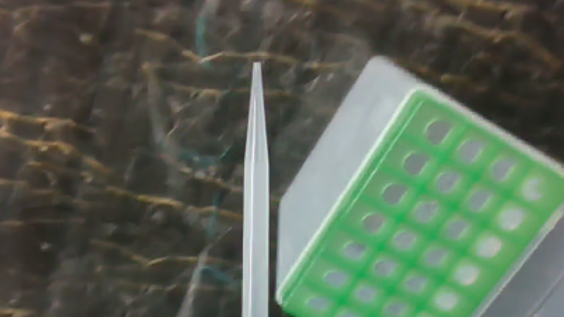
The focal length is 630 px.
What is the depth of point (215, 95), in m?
0.409
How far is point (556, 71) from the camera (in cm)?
40.2
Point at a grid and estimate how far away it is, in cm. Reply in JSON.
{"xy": [453, 198], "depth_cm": 28.8}
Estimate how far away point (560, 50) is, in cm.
39.8
